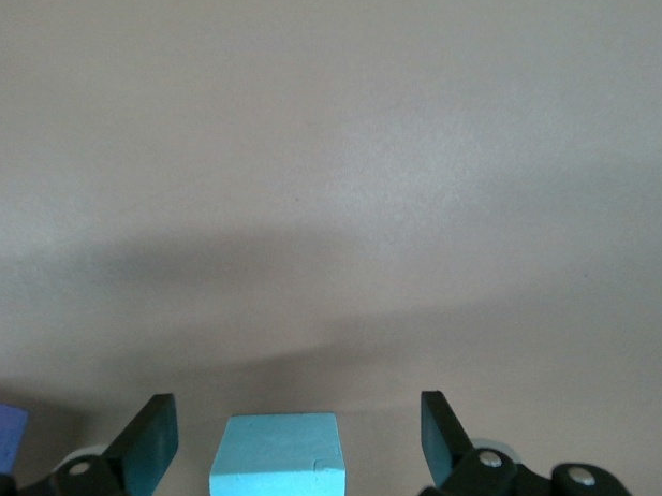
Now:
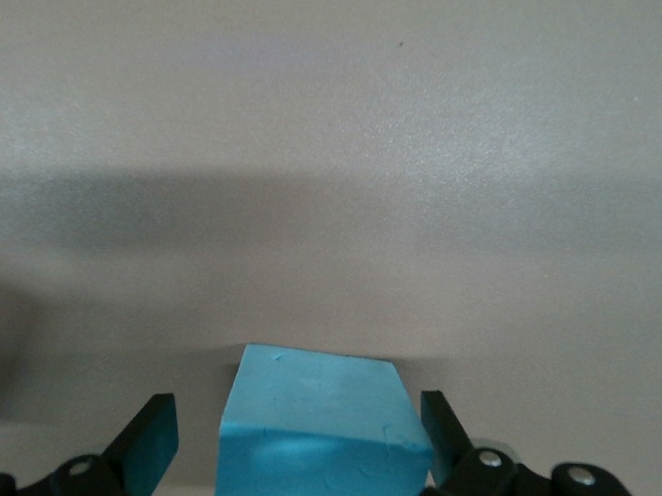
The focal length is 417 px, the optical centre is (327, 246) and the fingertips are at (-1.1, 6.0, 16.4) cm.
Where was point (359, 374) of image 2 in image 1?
[307, 425]
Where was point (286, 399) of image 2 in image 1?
[253, 453]
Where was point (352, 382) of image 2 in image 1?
[300, 433]
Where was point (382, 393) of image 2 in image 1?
[320, 437]
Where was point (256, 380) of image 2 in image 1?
[234, 443]
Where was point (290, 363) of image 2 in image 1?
[258, 426]
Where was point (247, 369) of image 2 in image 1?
[228, 437]
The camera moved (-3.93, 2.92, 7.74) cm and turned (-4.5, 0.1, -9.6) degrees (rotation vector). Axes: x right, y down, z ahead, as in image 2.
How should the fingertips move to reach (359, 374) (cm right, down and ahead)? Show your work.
In image 1: (307, 425)
Lens distortion: small
Corrected for the turn = (307, 425) rotated by (4.5, -0.1, 9.6) degrees = (281, 382)
Disparity in x = 281 − 359 = -78 px
Pixels from centre = 281 − 327 = -46 px
Depth = (focal length × move right − pixels from centre × move ahead) ÷ disparity = (417 × (-3.93) − (-46) × 7.74) ÷ (-78) = (-1638.81 − (-356.04)) ÷ (-78) = -1282.77 ÷ (-78) = 16.4 cm
Right of the camera = (x − centre x) × depth ÷ focal length = (359 − 327) × 16.4 ÷ 417 = 1.3 cm
Down from the camera = (y − centre y) × depth ÷ focal length = (374 − 246) × 16.4 ÷ 417 = 5.0 cm
From the fingertips = (right, down, depth) − fingertips = (1.3, 5.0, 16.4) − (-1.1, 6.0, 16.4) = (2.4, -1.0, 0.0) cm
Would closing now pinch that exact spot? maybe
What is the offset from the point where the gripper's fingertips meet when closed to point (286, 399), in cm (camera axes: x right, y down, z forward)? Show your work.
In image 1: (253, 453)
Lens distortion: small
Corrected for the turn = (253, 453) rotated by (4.5, -0.1, 9.6) degrees = (225, 399)
Disparity in x = 225 − 286 = -61 px
Pixels from centre = 225 − 327 = -102 px
Depth = (focal length × move right − pixels from centre × move ahead) ÷ disparity = (417 × (-3.93) − (-102) × 7.74) ÷ (-61) = (-1638.81 − (-789.48)) ÷ (-61) = -849.33 ÷ (-61) = 13.9 cm
Right of the camera = (x − centre x) × depth ÷ focal length = (286 − 327) × 13.9 ÷ 417 = -1.4 cm
Down from the camera = (y − centre y) × depth ÷ focal length = (399 − 246) × 13.9 ÷ 417 = 5.1 cm
From the fingertips = (right, down, depth) − fingertips = (-1.4, 5.1, 13.9) − (-1.1, 6.0, 16.4) = (-0.3, -0.9, -2.5) cm
Would closing now pinch that exact spot? maybe
